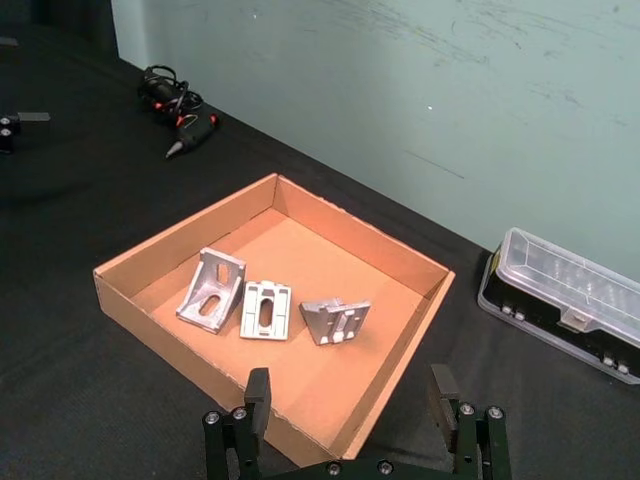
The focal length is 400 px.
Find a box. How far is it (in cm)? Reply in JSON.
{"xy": [296, 240], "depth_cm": 39.0}
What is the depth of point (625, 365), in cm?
34.1
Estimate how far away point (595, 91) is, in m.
0.55
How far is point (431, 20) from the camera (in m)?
0.62
